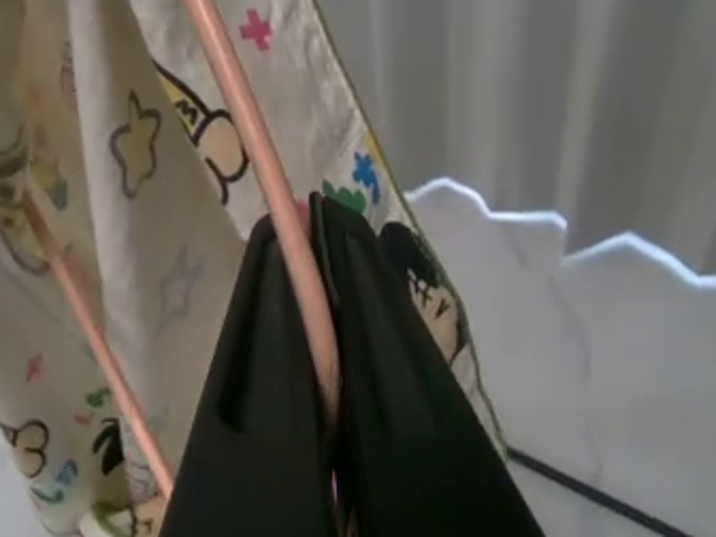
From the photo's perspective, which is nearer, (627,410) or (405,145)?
(627,410)

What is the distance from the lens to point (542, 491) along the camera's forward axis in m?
1.212

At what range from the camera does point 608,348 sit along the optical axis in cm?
139.9

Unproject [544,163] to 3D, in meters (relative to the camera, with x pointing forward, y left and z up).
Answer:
(1.495, -0.378, 0.221)

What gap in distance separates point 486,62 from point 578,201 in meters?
0.338

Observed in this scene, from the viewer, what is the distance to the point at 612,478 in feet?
4.037

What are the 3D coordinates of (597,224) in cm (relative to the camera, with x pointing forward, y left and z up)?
(150.6, -48.4, 9.2)

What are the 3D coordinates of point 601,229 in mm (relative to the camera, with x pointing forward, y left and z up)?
(1516, -495, 84)

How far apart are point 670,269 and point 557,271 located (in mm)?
216

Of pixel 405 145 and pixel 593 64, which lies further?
pixel 405 145

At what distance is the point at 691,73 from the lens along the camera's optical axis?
1.224m

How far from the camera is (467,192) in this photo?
1663 mm

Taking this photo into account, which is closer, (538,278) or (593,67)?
(593,67)

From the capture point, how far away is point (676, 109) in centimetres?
128.3

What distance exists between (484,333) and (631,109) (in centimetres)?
49.5

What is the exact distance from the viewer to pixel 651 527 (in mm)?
1167

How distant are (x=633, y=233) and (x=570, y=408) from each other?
425 mm

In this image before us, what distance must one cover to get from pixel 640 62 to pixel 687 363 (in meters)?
0.551

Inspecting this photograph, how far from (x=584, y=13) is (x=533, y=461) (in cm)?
76.9

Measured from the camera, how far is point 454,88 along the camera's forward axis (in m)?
1.480

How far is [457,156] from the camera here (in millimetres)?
1611
